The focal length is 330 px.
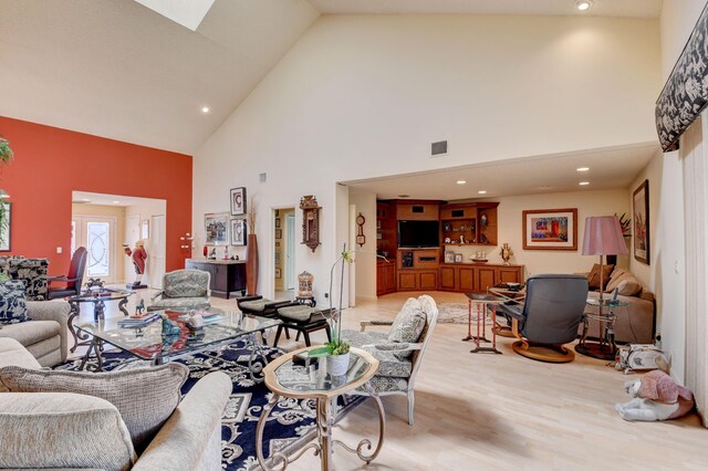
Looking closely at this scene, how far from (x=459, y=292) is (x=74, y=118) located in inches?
365

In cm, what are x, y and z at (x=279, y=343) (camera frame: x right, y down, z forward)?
(-95, 137, 415)

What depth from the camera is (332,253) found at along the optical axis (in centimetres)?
625

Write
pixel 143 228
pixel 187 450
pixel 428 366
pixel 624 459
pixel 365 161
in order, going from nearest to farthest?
pixel 187 450, pixel 624 459, pixel 428 366, pixel 365 161, pixel 143 228

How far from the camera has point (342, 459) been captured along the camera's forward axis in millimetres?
1999

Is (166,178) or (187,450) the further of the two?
(166,178)

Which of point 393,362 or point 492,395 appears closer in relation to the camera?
point 393,362

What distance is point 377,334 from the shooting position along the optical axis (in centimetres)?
311

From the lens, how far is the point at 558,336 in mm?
3607

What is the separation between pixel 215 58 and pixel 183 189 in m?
3.69

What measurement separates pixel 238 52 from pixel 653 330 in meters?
7.91

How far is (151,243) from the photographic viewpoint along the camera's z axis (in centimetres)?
905

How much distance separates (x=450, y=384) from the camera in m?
3.03

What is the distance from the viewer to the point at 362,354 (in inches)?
84.7

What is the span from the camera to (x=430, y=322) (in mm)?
2389

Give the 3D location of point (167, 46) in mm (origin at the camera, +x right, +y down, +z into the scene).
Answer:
(-3312, -3352, 5824)

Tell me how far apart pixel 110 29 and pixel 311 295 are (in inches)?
220

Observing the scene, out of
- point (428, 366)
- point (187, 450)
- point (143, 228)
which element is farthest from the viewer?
point (143, 228)

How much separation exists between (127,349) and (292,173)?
479cm

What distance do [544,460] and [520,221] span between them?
6624mm

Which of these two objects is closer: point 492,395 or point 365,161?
point 492,395

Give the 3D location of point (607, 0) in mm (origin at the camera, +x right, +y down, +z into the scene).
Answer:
(2672, -2474, 3449)

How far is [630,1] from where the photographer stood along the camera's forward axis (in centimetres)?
335
